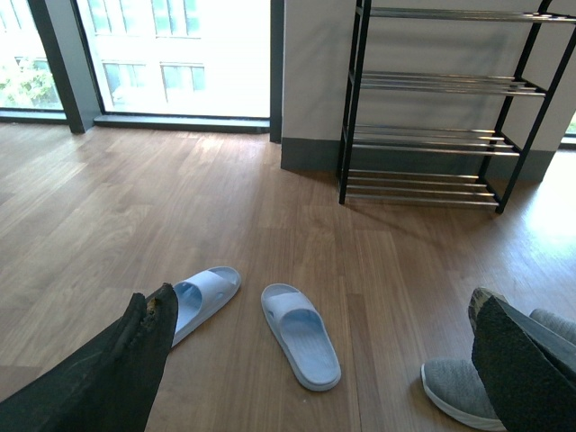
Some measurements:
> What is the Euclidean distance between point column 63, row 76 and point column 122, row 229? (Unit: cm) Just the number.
95.5
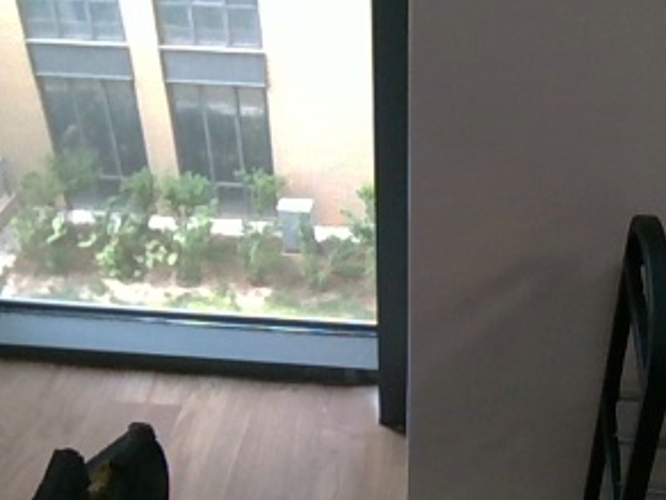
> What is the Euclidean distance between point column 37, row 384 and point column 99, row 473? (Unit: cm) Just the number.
141.9
